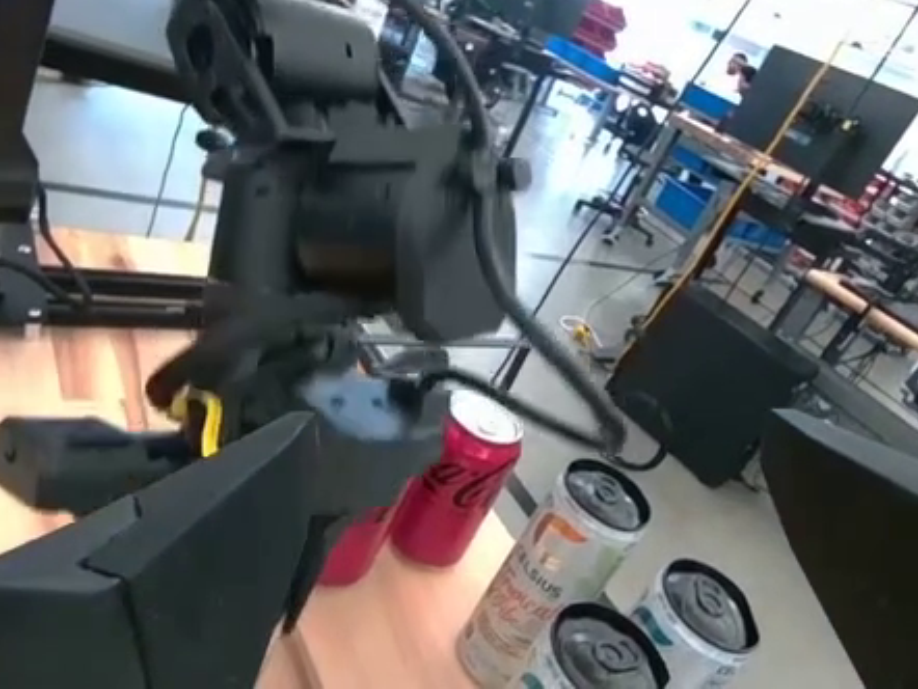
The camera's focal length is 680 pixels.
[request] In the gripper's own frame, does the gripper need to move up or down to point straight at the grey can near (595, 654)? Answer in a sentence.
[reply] For pointing at the grey can near (595, 654), the required vertical shift in the end effector's frame is down.
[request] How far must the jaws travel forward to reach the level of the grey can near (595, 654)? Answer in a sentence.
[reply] The approach depth from the fingertips to the grey can near (595, 654) is about 11.9 cm.
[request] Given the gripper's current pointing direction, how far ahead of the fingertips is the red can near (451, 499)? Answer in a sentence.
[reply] For the fingertips to be even with the red can near (451, 499), the arm must advance 28.3 cm.
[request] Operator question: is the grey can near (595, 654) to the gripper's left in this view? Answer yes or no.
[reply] no
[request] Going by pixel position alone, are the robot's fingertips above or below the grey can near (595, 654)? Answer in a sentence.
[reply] The robot's fingertips appear above the grey can near (595, 654) in the 2D image.
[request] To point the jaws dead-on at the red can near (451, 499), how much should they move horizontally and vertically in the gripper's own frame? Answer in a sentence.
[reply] Aligning the claw with the red can near (451, 499) in the tool frame takes 3.3 cm left and 21.5 cm down.
